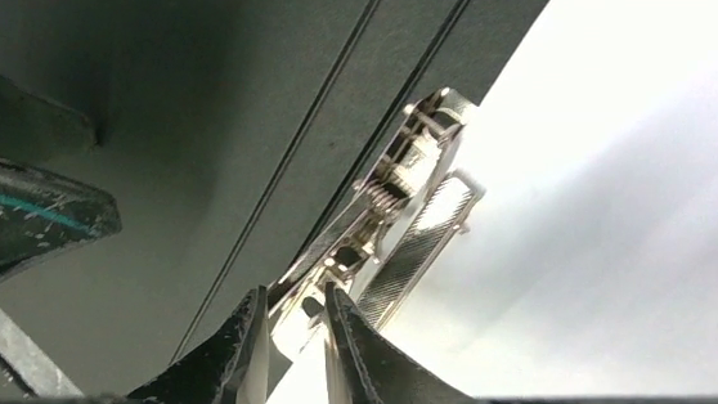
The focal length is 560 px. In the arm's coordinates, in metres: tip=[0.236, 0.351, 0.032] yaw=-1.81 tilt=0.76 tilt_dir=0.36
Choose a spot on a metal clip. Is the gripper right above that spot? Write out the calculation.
Metal clip: at (391, 202)
Going straight down, the gripper lands at: (333, 274)
Gap right in the image ~ 0.020 m
Gap up in the image ~ 0.025 m
Image right, in the arm's axes = (cos(yaw), sin(yaw)) = (cos(-1.81), sin(-1.81)) = (-0.237, -0.972)
Image up, in the arm's axes = (-sin(yaw), cos(yaw)) = (0.972, -0.237)
Move = gap right * image right + gap up * image up = 0.020 * (-0.237, -0.972) + 0.025 * (0.972, -0.237) = (0.020, -0.025) m
Target = tip + move = (0.236, 0.351) + (0.020, -0.025) = (0.256, 0.326) m
Distance to move = sqrt(0.020**2 + (-0.025)**2) = 0.032 m
Lined up (within 0.02 m)? 0.032 >= 0.02, so no
